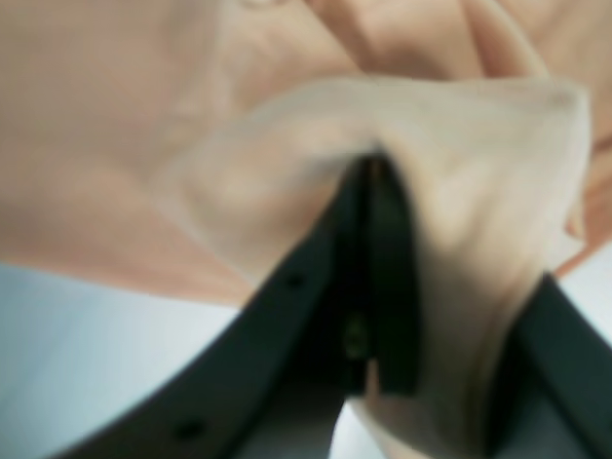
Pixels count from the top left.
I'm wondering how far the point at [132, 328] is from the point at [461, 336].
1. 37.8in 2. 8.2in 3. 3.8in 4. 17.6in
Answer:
2.
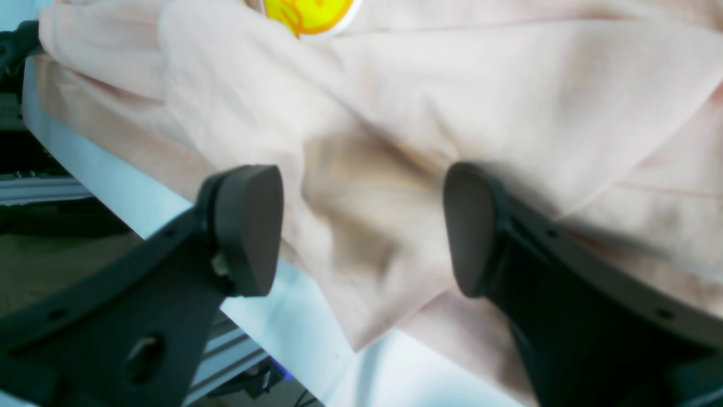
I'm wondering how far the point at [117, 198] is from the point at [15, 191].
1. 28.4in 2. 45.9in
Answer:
1.
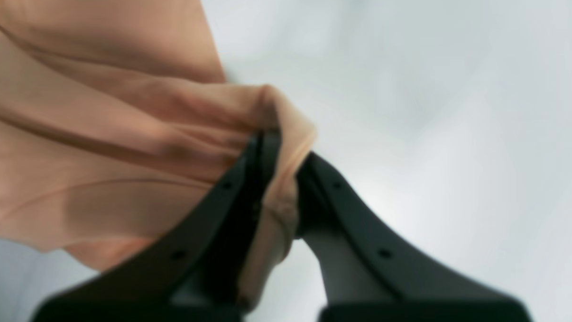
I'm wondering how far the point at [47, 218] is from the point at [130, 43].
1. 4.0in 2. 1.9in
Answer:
1.
